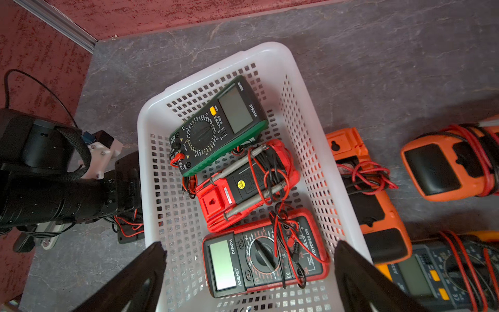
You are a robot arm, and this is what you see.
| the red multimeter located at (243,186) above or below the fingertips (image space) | above |
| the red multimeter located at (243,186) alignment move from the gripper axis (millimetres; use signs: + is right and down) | -7, 73 |
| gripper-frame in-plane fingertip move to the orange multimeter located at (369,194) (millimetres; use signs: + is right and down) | 155, 56 |
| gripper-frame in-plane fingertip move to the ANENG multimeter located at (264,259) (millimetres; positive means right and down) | 24, 149 |
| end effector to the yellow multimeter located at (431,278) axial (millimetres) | 63 |
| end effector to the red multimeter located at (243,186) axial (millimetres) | 154 |
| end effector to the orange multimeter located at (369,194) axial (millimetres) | 115 |
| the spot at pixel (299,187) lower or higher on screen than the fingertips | higher |
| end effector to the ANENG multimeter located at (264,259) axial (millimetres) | 96 |
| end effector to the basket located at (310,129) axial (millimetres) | 142 |
